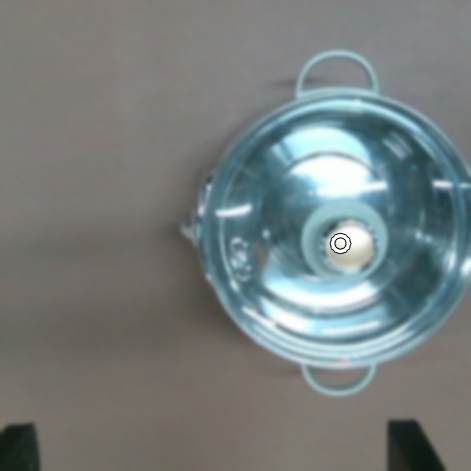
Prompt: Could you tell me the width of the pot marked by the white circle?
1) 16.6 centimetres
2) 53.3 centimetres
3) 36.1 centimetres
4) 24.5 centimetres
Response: 4

